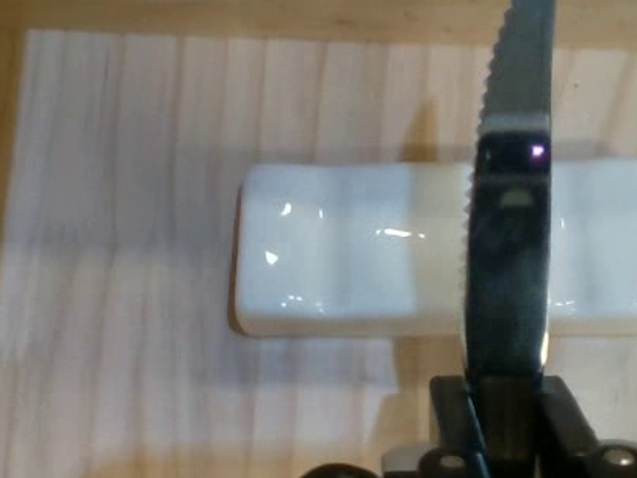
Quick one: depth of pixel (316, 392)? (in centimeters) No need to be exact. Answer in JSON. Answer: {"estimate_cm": 24}
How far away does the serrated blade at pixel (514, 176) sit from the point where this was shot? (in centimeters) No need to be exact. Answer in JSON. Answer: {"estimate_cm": 16}
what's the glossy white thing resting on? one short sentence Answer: It's resting on a pale wooden surface.
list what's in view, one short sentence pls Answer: A serrated knife, black gripper parts, a glossy white rectangular piece and a pale wood surface with a wooden edge.
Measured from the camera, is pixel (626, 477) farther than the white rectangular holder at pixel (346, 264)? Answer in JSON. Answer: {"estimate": false}
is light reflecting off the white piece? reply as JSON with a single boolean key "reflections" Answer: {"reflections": true}
